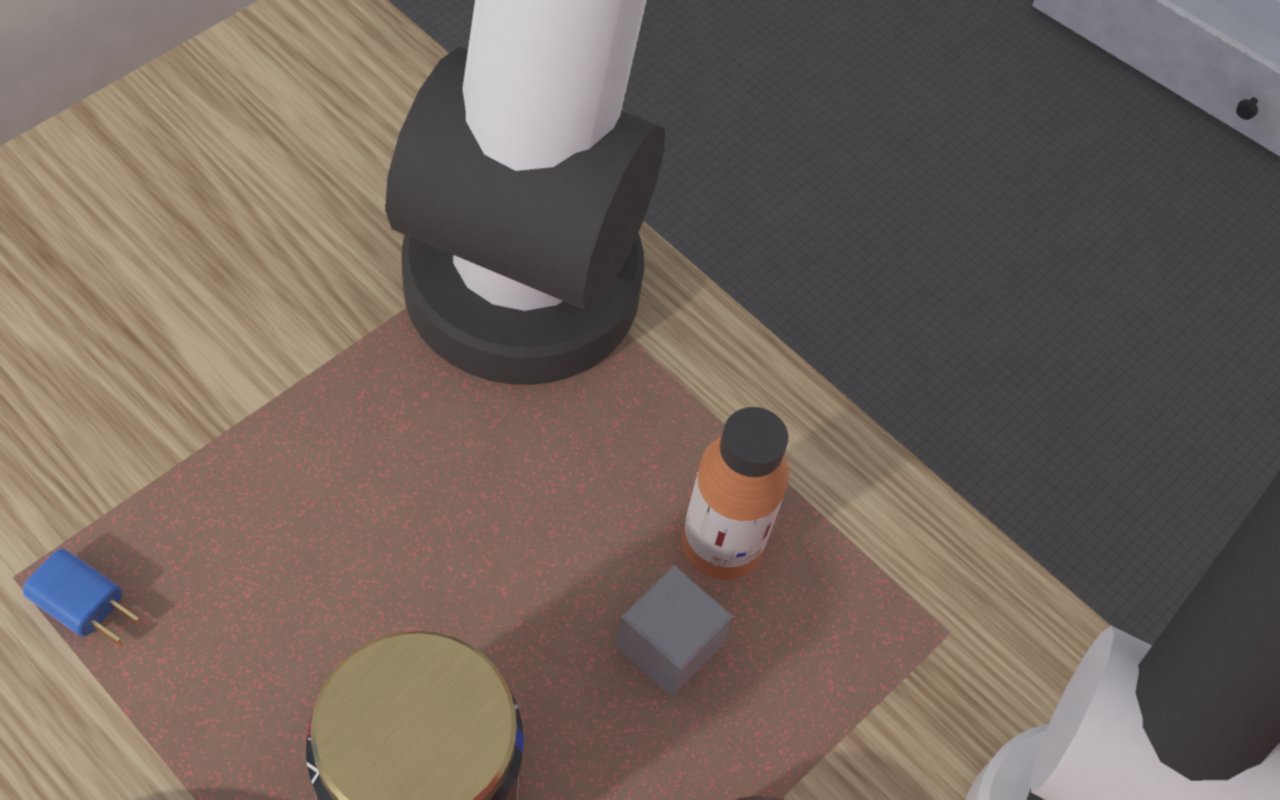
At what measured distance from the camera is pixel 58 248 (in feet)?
2.83

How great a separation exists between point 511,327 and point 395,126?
0.18 meters

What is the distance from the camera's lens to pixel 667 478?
2.704 feet

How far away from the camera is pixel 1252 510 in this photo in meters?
0.55

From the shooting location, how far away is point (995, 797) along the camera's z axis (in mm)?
714

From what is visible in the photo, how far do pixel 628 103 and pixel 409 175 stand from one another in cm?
130.2

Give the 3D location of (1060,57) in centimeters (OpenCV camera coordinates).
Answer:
(57.6, -46.9, 214.5)

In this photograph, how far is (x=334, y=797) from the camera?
620 mm

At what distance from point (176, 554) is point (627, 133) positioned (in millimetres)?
304

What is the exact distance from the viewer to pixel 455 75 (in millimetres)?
763

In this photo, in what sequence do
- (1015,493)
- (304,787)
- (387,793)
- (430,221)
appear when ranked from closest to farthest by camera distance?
(387,793) < (304,787) < (430,221) < (1015,493)

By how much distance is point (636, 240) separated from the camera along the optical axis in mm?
860

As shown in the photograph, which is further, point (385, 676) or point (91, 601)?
point (91, 601)

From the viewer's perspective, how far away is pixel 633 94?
2.04 meters

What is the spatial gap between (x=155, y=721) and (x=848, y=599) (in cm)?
34.2

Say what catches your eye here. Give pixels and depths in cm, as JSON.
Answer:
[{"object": "cube", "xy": [673, 630], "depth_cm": 73.8}]

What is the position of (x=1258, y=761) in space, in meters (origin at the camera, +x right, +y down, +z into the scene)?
(0.233, 0.136, 0.591)

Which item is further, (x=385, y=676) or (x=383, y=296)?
(x=383, y=296)
